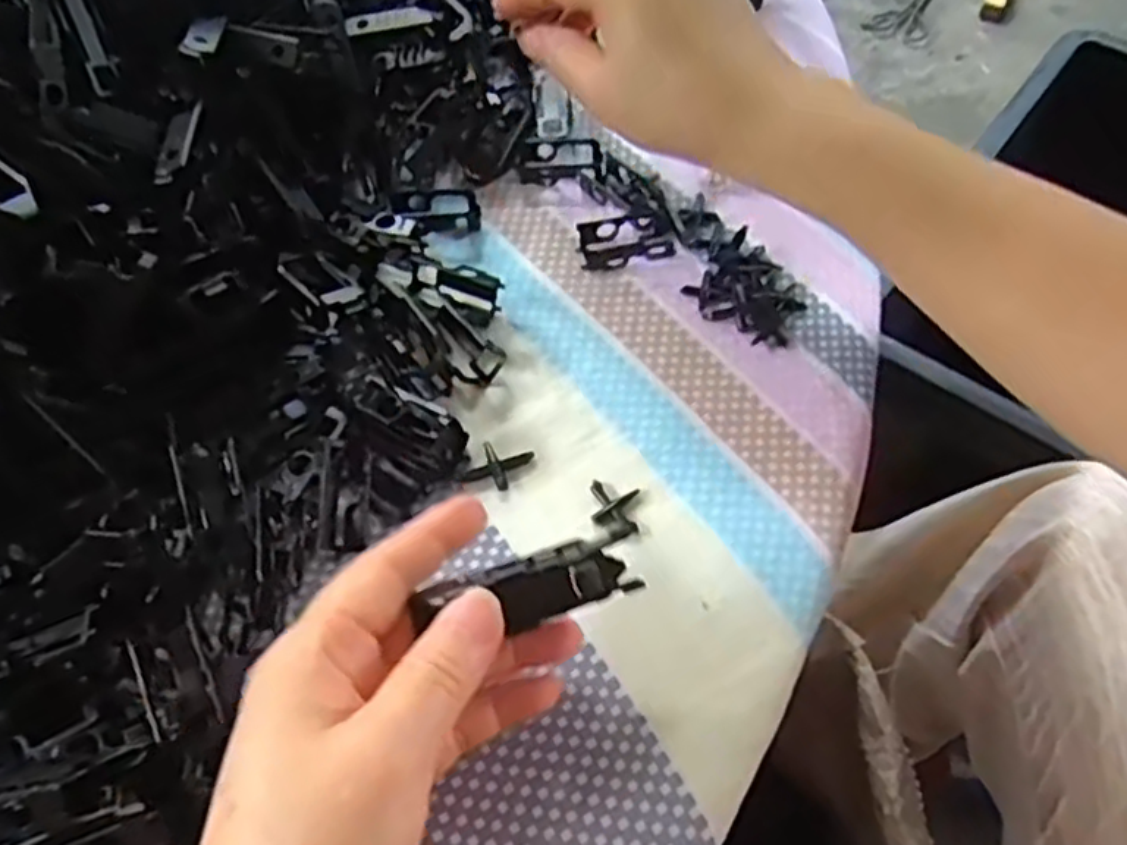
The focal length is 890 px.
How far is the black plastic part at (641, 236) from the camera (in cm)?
38.1
